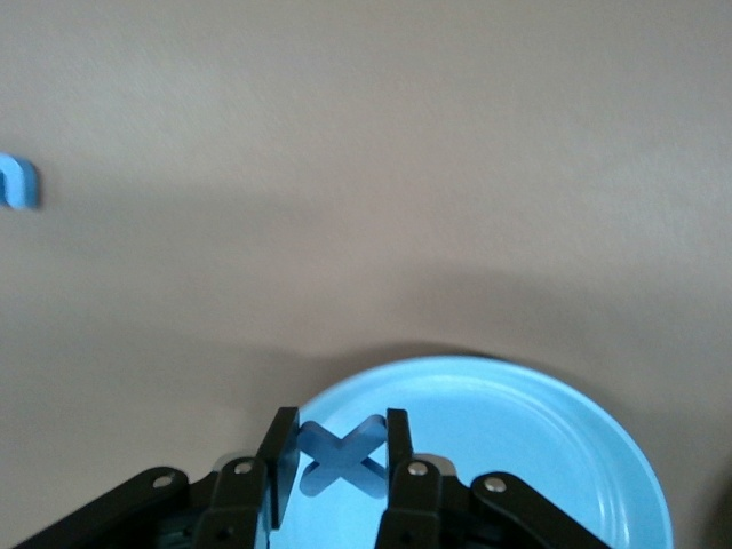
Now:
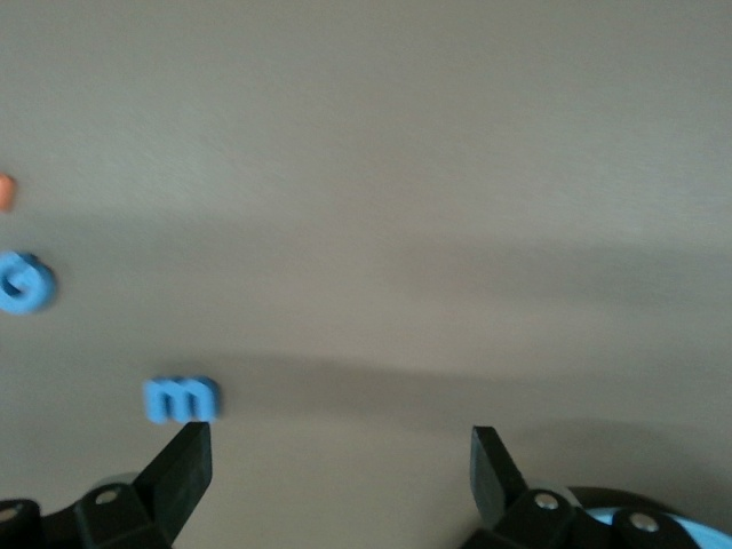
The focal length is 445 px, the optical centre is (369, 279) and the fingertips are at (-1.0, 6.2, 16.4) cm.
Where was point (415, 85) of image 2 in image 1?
out of view
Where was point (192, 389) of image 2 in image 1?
[4, 166]
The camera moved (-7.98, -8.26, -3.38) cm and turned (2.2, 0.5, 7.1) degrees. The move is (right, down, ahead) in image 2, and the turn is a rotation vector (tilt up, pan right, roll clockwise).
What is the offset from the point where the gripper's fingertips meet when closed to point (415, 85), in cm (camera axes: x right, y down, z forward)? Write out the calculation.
In image 1: out of view, so can't triangulate
Estimated depth ≈ 22.3 cm
Right of the camera = (x - centre x) * depth / focal length = (415 - 369) * 22.3 / 445 = 2.3 cm
Down from the camera = (y - centre y) * depth / focal length = (85 - 279) * 22.3 / 445 = -9.7 cm
Offset = (right, down, depth) - fingertips = (2.3, -9.7, 22.3) - (-1.0, 6.2, 16.4) = (3.3, -15.9, 5.9) cm
Would closing now pinch that exact spot? no
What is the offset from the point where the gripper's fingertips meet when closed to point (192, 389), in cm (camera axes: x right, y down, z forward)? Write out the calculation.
In image 1: (4, 166)
Lens distortion: small
Corrected for the turn = (4, 166) rotated by (-2.2, -0.5, -7.1) degrees = (-10, 229)
Disparity in x = -10 - 192 = -202 px
Pixels from centre = -10 - 369 = -379 px
Depth = (focal length * move right - pixels from centre * move ahead) / disparity = (445 * (-7.98) - (-379) * (-3.38)) / (-202) = (-3551.1 - 1281.02) / (-202) = -4832.12 / (-202) = 23.9 cm
Right of the camera = (x - centre x) * depth / focal length = (192 - 369) * 23.9 / 445 = -9.5 cm
Down from the camera = (y - centre y) * depth / focal length = (389 - 279) * 23.9 / 445 = 5.9 cm
Offset = (right, down, depth) - fingertips = (-9.5, 5.9, 23.9) - (-1.0, 6.2, 16.4) = (-8.5, -0.3, 7.5) cm
Would closing now pinch that exact spot? no
